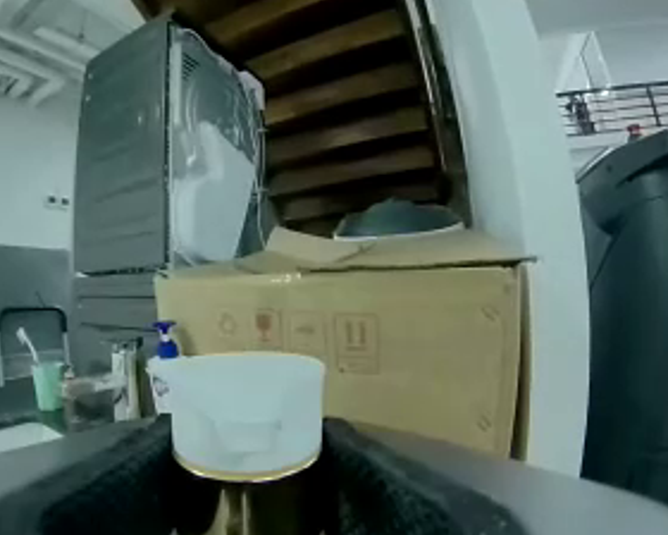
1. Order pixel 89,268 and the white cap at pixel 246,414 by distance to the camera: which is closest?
Should be the white cap at pixel 246,414.
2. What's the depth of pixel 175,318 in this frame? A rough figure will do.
I'd say 52 centimetres.
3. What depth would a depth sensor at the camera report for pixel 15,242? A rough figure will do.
That's 186 centimetres.
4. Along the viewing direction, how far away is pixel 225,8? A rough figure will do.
Pixel 225,8 sits about 156 centimetres away.
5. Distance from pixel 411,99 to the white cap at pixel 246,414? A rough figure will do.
Roughly 219 centimetres in a straight line.
